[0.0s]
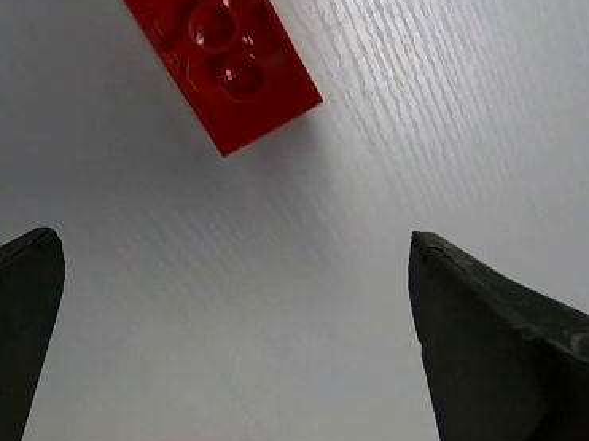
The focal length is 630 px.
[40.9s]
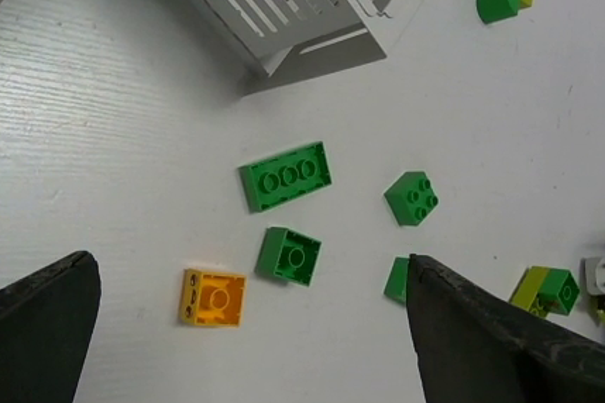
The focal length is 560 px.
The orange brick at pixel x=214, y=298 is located 200 mm from the end effector's fingertips.
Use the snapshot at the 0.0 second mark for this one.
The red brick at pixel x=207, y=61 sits 49 mm from the gripper's fingertips.
